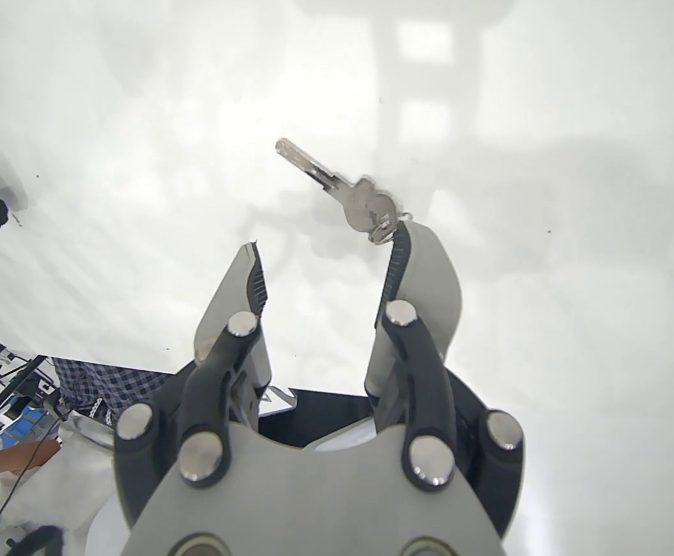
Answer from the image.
From the lens, the surface at 163,420 is about seven centimetres away.
The segment joining the table at 119,79 and the surface at 354,178 has a length of eleven centimetres.
Along the camera's viewing axis, the table at 119,79 is twelve centimetres out.
Looking through the camera, the surface at 313,186 is about thirteen centimetres away.
